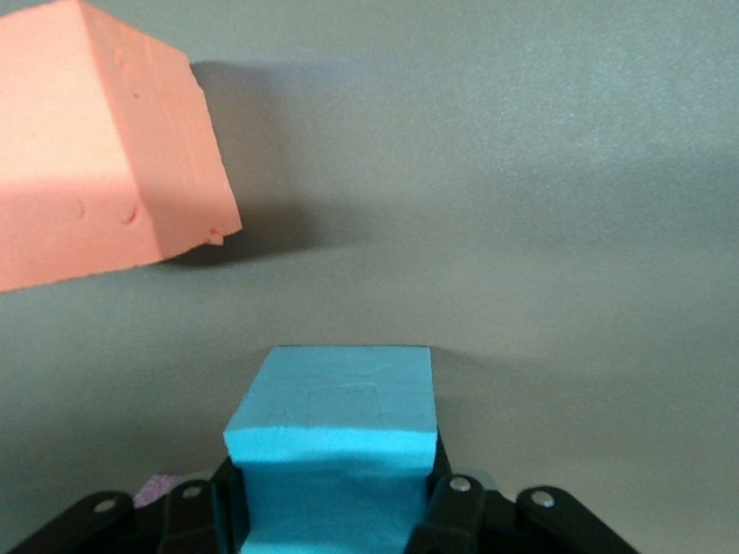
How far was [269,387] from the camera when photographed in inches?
5.60

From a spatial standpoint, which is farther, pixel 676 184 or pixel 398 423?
pixel 676 184

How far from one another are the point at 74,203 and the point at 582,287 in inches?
6.28

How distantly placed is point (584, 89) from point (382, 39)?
0.225 feet

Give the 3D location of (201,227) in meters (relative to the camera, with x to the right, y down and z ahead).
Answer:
(-0.051, -0.015, 0.134)

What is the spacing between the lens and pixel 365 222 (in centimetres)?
16.2

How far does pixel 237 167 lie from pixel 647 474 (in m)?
0.20

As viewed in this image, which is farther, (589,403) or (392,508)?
(589,403)

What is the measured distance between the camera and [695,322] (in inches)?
6.33

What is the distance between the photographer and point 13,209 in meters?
0.11

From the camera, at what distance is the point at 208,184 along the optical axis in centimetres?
14.5

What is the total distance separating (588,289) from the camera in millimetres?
161

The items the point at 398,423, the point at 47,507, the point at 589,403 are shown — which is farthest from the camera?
the point at 47,507

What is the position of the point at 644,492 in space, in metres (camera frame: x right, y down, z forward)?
(0.110, 0.086, 0.178)

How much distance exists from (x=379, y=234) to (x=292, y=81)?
6.1 centimetres

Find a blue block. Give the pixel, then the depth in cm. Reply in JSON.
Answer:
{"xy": [335, 416], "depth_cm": 12.4}

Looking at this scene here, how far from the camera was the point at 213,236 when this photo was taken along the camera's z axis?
14.0cm

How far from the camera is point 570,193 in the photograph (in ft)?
0.51
